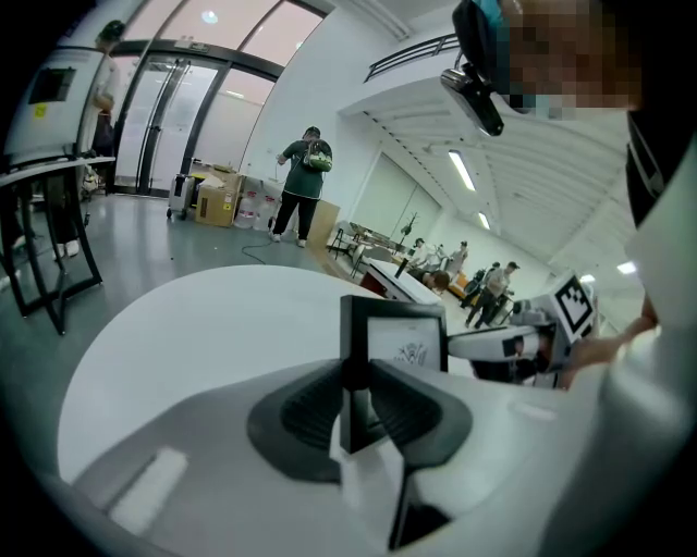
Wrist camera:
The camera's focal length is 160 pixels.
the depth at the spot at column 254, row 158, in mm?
Approximately 2048mm.
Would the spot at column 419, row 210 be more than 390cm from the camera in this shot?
yes
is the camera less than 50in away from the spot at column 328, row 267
no
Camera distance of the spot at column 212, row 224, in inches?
69.7in, roughly.
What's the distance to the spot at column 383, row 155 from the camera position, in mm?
The spot at column 383, row 155 sits about 3259mm away.
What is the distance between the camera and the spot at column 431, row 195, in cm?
I'd estimate 461.4cm.
